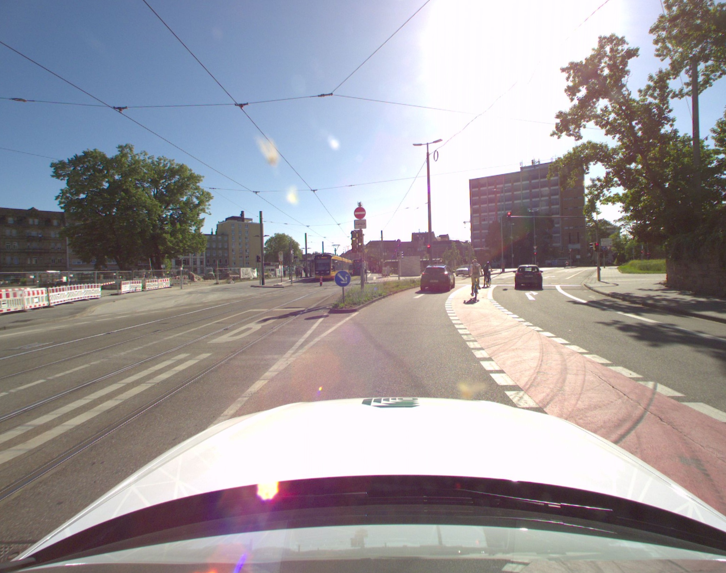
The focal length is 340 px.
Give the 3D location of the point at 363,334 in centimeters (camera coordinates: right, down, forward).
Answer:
(3, 109, 801)

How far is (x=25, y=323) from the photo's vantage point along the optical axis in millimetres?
12458

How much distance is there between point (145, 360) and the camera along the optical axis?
21.0 ft

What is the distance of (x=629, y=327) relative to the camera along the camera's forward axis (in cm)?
804

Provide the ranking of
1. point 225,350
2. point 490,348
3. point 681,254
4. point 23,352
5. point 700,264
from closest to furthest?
point 490,348 < point 225,350 < point 23,352 < point 700,264 < point 681,254

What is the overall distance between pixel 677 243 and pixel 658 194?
14.4 feet

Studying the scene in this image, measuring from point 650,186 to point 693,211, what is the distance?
3.38 m

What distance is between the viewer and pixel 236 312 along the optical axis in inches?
510

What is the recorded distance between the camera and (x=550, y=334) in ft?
24.5

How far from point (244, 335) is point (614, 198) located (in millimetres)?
23700

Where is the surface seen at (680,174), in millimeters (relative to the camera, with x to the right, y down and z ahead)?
(17139, -5945, 17048)

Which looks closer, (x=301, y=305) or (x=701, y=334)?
(x=701, y=334)

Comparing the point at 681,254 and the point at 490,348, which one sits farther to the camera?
the point at 681,254

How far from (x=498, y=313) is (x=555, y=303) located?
406 cm

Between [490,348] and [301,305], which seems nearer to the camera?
[490,348]

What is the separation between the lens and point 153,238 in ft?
189

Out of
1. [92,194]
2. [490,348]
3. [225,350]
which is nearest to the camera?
[490,348]

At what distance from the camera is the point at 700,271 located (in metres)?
13.7

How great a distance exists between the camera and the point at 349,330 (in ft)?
28.0

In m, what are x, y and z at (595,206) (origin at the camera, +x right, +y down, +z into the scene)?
(15.20, -5.11, 21.08)

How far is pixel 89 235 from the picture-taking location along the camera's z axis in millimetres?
50207

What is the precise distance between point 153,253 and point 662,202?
65.2 meters

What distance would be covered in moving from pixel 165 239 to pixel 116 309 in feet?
133
